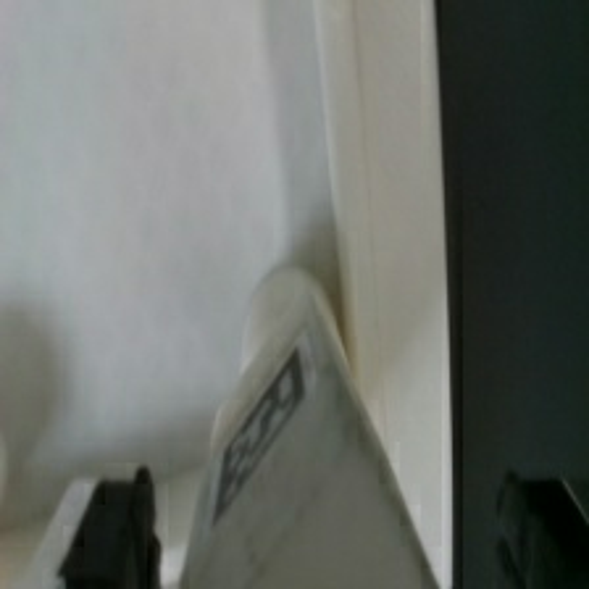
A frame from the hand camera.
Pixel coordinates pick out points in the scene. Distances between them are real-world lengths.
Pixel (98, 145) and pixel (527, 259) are 5.8 in apart.
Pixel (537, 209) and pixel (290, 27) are 3.7 in apart.
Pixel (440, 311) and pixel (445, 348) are 0.3 in apart.
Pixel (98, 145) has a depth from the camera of 5.1 in.
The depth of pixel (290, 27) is 5.1 in.
